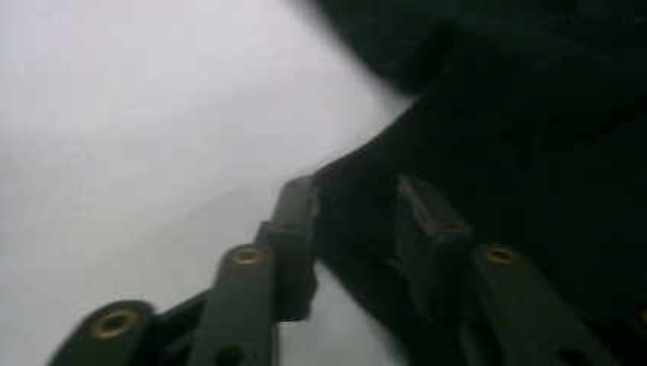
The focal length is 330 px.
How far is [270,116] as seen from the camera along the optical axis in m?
0.151

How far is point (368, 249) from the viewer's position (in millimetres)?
113

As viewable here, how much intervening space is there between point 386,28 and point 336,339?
0.169 metres

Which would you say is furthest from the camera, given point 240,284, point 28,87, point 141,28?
point 141,28

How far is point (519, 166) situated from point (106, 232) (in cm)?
17.8

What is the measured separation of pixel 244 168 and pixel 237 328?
9.2 cm

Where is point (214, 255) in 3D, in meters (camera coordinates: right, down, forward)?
(-0.040, 0.026, 0.119)

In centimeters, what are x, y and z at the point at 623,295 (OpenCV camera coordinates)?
(10.7, 4.0, 11.8)

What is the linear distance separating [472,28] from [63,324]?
217 mm

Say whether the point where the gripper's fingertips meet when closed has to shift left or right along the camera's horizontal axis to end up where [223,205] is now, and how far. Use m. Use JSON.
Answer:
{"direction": "left", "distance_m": 0.049}

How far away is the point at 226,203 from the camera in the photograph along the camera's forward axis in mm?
129

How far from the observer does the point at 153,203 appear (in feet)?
0.412

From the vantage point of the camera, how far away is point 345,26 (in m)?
0.187

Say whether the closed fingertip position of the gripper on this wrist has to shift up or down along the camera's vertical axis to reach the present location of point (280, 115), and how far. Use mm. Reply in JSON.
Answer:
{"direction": "up", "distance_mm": 39}

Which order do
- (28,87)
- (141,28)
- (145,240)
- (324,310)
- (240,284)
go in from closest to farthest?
1. (240,284)
2. (324,310)
3. (145,240)
4. (28,87)
5. (141,28)

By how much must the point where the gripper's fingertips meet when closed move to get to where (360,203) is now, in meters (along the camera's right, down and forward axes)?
(0.004, 0.000, 0.013)

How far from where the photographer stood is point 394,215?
123mm

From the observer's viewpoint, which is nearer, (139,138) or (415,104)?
(139,138)

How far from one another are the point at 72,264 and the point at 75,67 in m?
0.095

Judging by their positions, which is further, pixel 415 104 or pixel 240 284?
pixel 415 104

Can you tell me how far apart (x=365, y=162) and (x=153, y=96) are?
0.100 metres

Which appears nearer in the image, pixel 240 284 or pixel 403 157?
pixel 240 284

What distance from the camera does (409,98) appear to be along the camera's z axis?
169 millimetres

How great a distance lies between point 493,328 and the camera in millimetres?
56

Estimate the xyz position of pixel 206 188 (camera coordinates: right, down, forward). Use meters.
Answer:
(-0.047, 0.002, 0.131)

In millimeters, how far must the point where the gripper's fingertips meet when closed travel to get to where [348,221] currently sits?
9

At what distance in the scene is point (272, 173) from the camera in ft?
0.452
